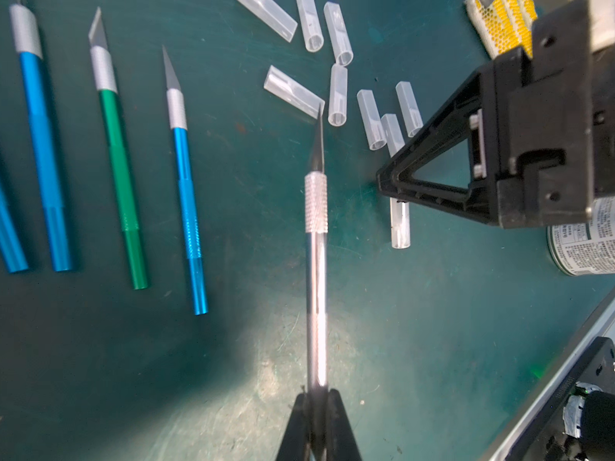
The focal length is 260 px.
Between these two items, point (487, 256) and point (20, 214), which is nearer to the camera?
point (20, 214)

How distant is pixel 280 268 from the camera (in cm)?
15.7

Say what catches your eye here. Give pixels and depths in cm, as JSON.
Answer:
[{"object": "white paper label", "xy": [611, 243], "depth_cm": 21.5}]

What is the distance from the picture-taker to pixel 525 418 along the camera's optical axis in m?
0.22

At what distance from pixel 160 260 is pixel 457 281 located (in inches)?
8.42

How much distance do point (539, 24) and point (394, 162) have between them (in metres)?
0.08

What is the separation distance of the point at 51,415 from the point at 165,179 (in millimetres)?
110

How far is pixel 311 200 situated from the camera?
0.09 meters

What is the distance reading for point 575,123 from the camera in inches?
3.47

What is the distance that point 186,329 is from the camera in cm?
13.5

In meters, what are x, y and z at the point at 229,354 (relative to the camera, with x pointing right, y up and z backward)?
(-0.042, -0.064, -0.140)

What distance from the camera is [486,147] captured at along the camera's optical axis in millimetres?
115

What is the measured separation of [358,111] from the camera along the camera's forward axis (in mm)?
194

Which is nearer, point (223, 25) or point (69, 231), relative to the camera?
point (69, 231)

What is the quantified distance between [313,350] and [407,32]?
0.820ft

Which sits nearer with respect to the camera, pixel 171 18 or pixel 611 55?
pixel 611 55

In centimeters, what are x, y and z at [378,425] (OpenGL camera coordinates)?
(4.8, -12.3, -16.6)

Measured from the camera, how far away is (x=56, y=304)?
0.12m
